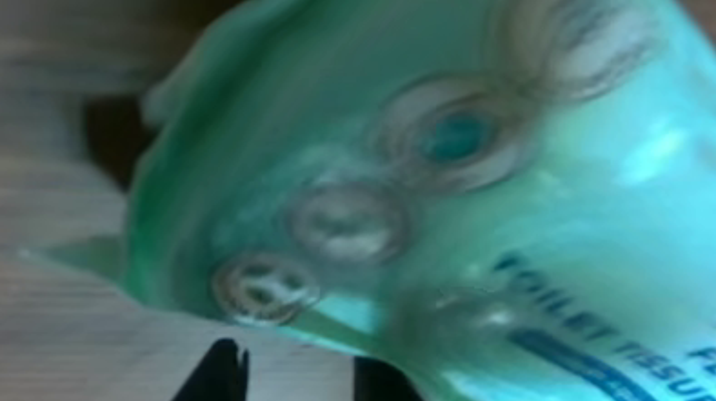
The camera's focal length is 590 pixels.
**The spot at pixel column 693, row 37 — depth? [cm]**
8.0

**camera to the spot at pixel column 584, row 273 distance pls
[cm]**
8.6

**Please determine how far apart the spot at pixel column 220, row 394 and the spot at pixel column 49, row 293 are. [cm]**
4.4

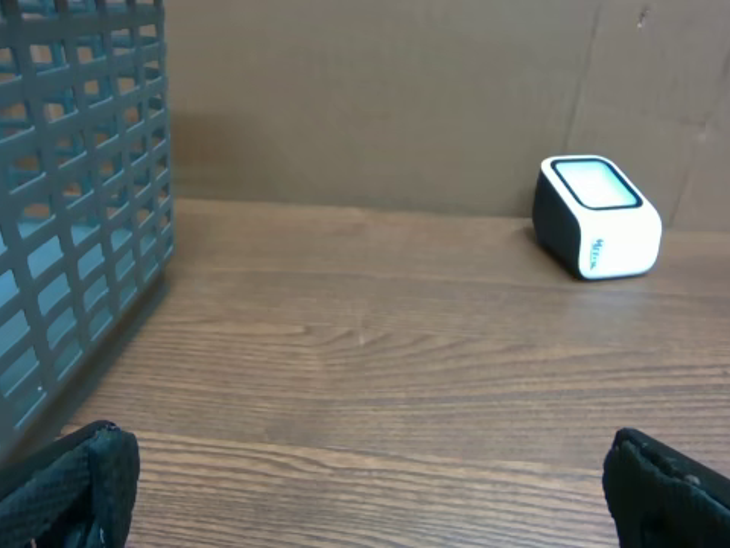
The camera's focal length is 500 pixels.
**The spot at pixel column 87, row 289 — depth? [cm]**
29.7

**camera to the spot at pixel column 84, row 72 distance pls
[cm]**
26.5

**Please determine how far apart the spot at pixel column 282, row 226 and the spot at pixel column 260, row 321 are. [cm]**
19.0

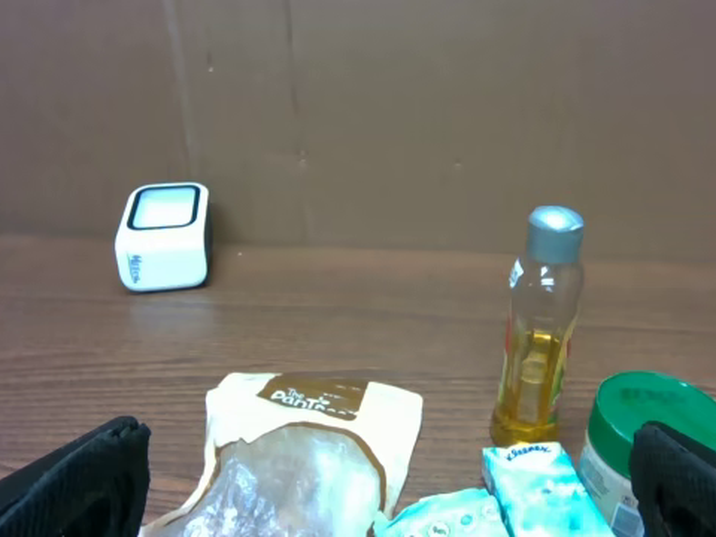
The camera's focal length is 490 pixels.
**The spot at pixel column 704, row 179 — depth? [cm]**
53.1

**camera to the spot at pixel column 334, row 38 distance pls
[cm]**
54.0

**Please determine how far apart the spot at pixel column 560, row 472 and the spot at pixel column 334, row 38 are. [cm]**
48.3

